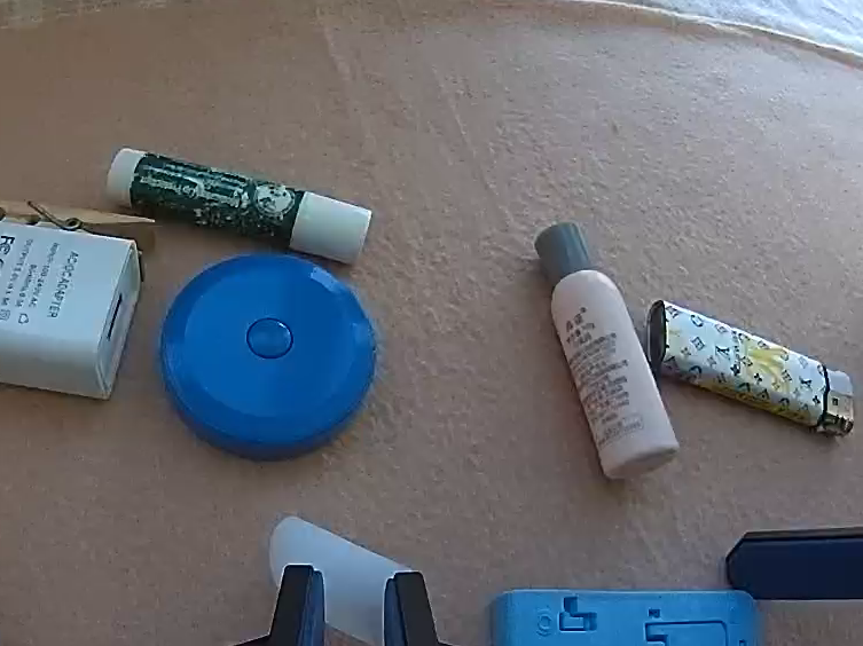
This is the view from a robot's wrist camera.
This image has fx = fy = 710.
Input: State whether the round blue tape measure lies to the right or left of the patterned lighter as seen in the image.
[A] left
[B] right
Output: A
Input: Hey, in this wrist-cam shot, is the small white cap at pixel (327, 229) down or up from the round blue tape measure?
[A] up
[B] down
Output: A
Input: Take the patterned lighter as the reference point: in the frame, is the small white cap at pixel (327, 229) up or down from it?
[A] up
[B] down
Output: A
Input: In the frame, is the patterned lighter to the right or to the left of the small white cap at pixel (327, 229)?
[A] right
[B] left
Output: A
